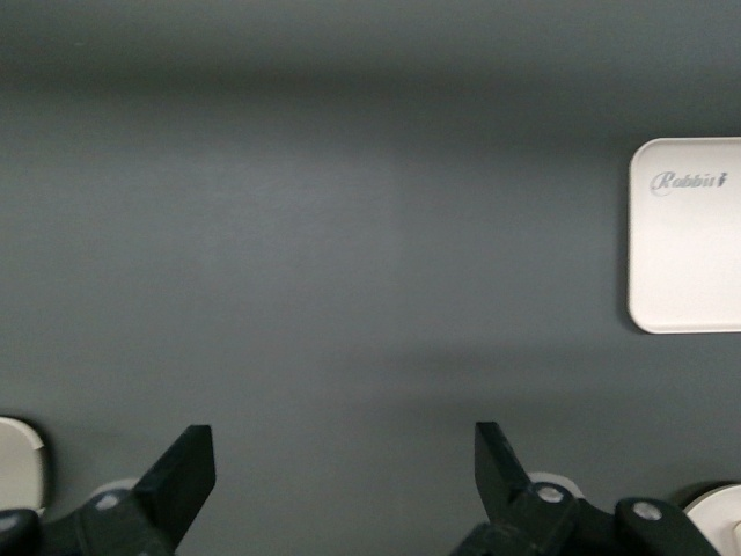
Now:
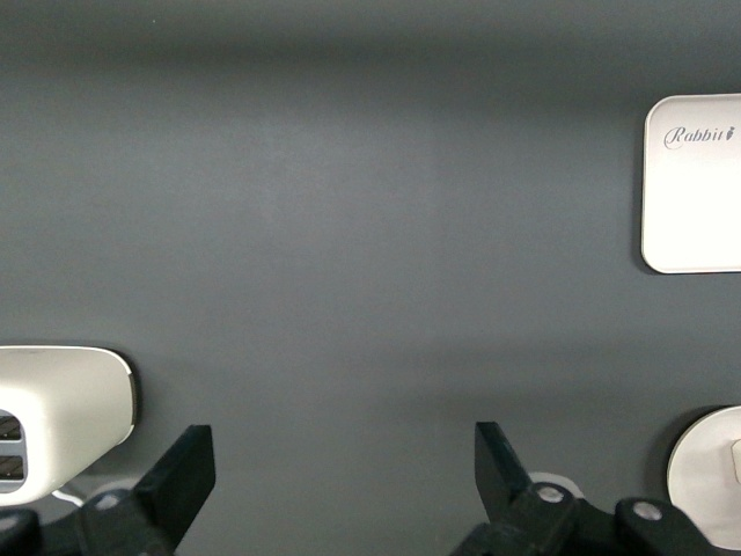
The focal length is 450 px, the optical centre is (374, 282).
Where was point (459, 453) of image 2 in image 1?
[425, 536]
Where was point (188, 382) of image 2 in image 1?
[112, 455]
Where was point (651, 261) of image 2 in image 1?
[639, 318]
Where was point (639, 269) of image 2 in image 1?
[626, 327]
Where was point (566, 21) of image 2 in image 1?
[543, 54]
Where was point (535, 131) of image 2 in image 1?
[510, 173]
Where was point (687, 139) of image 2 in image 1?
[675, 185]
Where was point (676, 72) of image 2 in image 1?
[662, 112]
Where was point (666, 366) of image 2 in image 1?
[658, 436]
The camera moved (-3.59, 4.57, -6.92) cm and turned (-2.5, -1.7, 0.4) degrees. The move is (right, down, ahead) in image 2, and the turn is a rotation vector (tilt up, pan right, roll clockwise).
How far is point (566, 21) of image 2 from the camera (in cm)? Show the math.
Same point in image 1: (543, 54)
Lens distortion: small
Corrected for the turn = (543, 54) rotated by (2.5, 1.7, -0.4) degrees = (561, 25)
Disparity in x = 561 − 566 = -5 px, too small to triangulate
Depth by eye ≈ 55.2 cm
